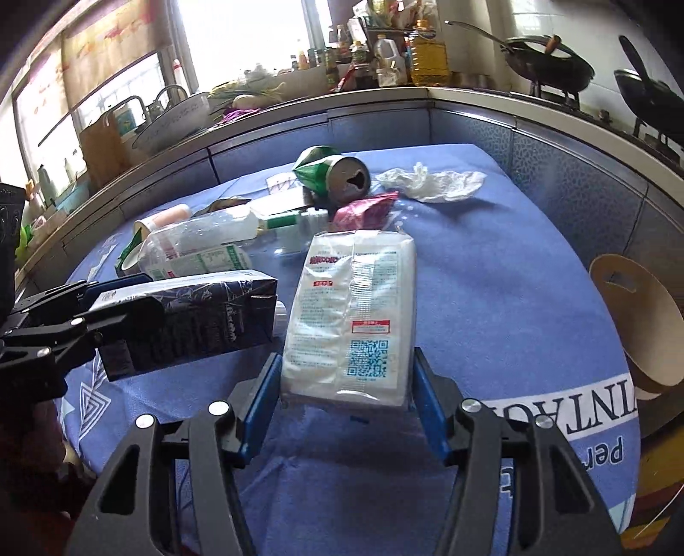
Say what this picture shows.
A gripper with blue-padded jaws holds a white plastic-wrapped pack, while another black gripper holds a dark carton at the left, in a kitchen with empty packaging and other litter nearby.
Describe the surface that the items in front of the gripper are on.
They are on a table covered with a blue cloth that has printed lettering and patterns.
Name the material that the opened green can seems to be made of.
Thin metal, probably aluminium
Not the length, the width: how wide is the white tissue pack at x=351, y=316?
Approximately 2.3 inches
